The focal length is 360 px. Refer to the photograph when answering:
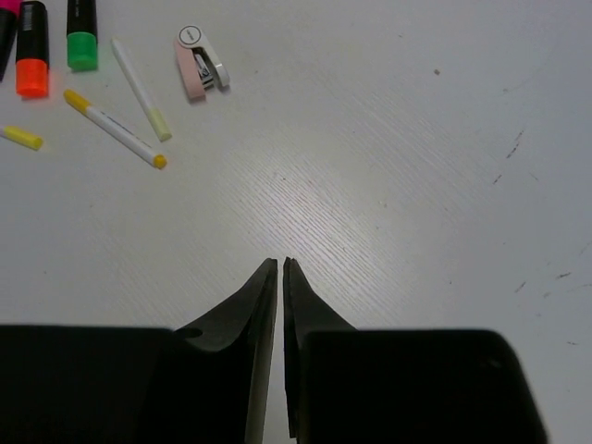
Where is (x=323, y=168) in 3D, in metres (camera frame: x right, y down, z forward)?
(0.026, -0.056, 0.348)

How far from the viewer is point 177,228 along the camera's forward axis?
33.0cm

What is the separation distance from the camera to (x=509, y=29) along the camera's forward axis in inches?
15.39

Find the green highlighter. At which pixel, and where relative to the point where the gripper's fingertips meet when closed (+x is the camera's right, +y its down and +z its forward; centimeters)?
(81, 28), offset (-20.7, -21.5, 20.6)

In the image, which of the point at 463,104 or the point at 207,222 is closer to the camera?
the point at 207,222

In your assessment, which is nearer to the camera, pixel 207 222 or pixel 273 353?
pixel 273 353

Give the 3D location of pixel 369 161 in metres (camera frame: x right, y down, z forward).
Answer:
(0.071, -0.064, 0.351)

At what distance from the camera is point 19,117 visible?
34.8cm

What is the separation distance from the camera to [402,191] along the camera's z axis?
1.135ft

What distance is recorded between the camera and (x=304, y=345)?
0.034 m

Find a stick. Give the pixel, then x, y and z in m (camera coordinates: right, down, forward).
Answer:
(115, 128), at (-0.172, -0.094, 0.341)

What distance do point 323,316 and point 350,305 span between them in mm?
240

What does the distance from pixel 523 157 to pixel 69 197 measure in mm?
439

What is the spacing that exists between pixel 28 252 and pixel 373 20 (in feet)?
1.348

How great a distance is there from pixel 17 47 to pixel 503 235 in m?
0.504

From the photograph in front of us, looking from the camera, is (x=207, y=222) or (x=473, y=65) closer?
(x=207, y=222)

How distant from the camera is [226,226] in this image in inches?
13.09

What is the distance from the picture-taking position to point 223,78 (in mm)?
346

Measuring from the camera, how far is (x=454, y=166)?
1.159 feet
